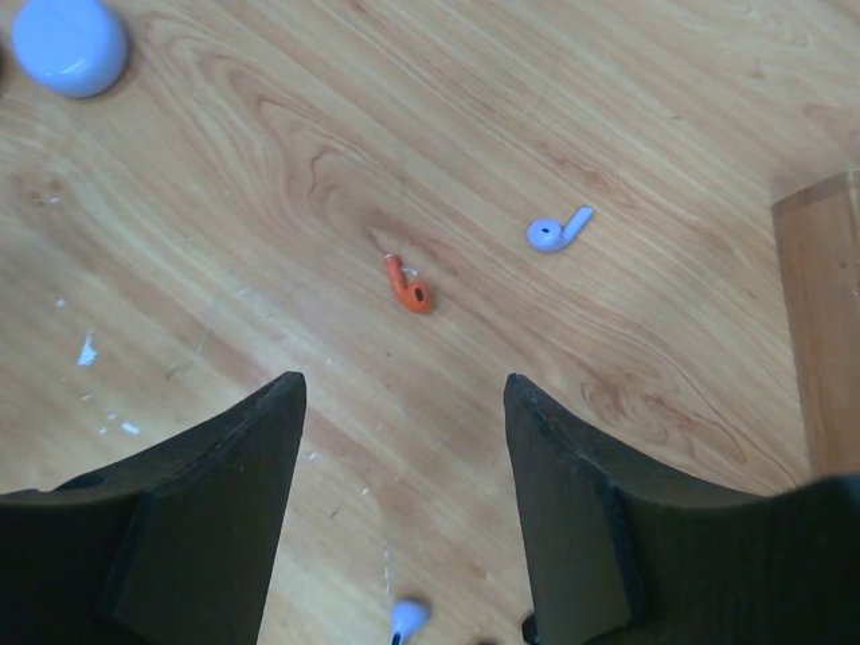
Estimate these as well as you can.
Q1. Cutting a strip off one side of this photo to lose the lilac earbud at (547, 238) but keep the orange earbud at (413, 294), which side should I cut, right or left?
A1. Right

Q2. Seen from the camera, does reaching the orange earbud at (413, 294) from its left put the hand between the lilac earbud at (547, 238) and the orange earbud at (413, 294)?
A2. No

